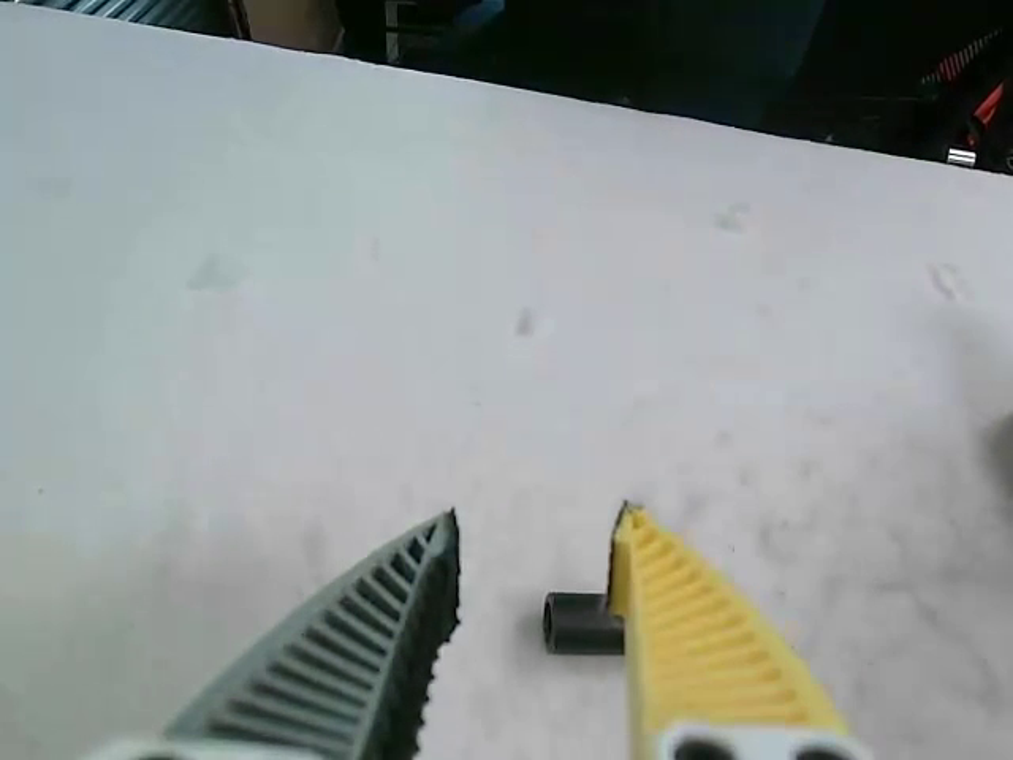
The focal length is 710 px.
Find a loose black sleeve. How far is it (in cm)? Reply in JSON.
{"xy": [581, 621], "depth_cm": 20.1}
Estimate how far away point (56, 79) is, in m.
0.361
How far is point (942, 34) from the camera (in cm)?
53.5
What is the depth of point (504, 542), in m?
0.229
